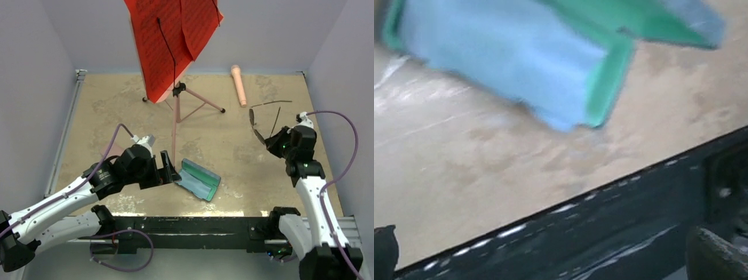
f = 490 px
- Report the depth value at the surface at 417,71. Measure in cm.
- 26.0 cm
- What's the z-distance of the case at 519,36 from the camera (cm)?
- 28.6 cm
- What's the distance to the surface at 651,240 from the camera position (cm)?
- 41.7 cm
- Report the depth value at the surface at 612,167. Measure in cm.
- 37.4 cm
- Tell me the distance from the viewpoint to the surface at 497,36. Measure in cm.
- 27.3 cm
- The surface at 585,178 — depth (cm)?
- 35.9 cm
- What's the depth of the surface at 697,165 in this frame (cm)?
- 43.9 cm
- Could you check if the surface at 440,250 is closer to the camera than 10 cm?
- no
